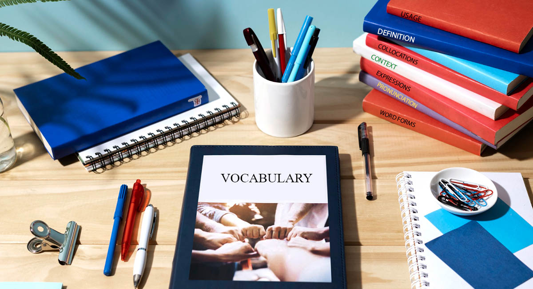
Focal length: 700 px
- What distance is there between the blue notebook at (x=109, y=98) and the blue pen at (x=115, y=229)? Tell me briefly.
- They're about 20.7 centimeters apart.
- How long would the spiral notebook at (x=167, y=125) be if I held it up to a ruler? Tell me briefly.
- Best guess, 21.7 centimeters.
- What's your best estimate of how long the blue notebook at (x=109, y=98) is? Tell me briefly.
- That's around 23.4 centimeters.
